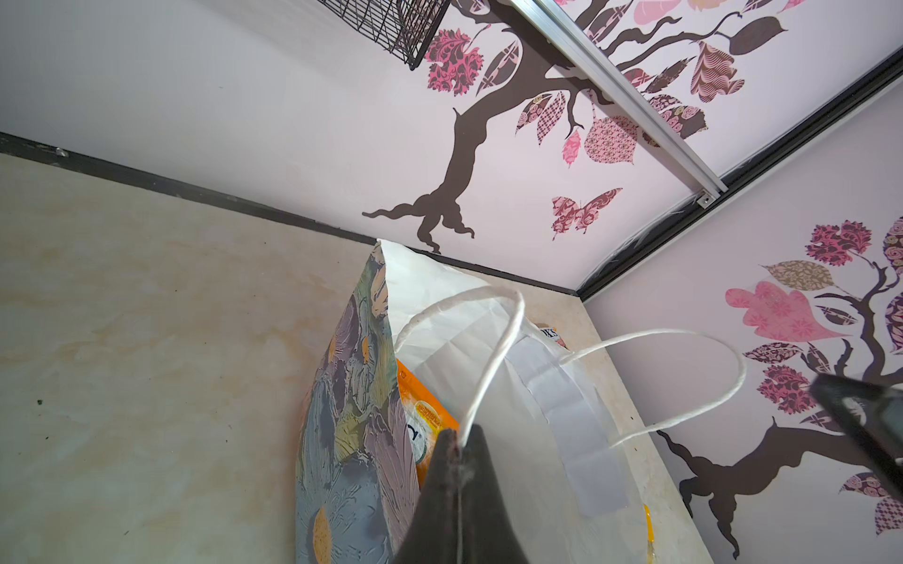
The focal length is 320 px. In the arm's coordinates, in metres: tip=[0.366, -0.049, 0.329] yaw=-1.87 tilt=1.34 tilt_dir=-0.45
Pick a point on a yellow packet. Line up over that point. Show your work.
Yellow packet: pixel (428, 418)
Where the gripper would land: below the picture
Gap right in the picture ≈ 0.072 m
Gap up in the picture ≈ 0.088 m
Picture right, in the arm's axes = (cos(yaw), sin(yaw)) = (cos(-1.87), sin(-1.87)) = (-0.295, -0.956)
Picture up, in the arm's axes = (-sin(yaw), cos(yaw)) = (0.956, -0.295)
Move = gap right × picture right + gap up × picture up = 0.072 × (-0.295, -0.956) + 0.088 × (0.956, -0.295) = (0.063, -0.095) m
Target = tip + move = (0.366, -0.049) + (0.063, -0.095) = (0.429, -0.144) m
Distance to move = √(0.063² + (-0.095)²) = 0.114 m
Lined up to begin with (within 0.02 m)? 0.114 ≥ 0.02, so no
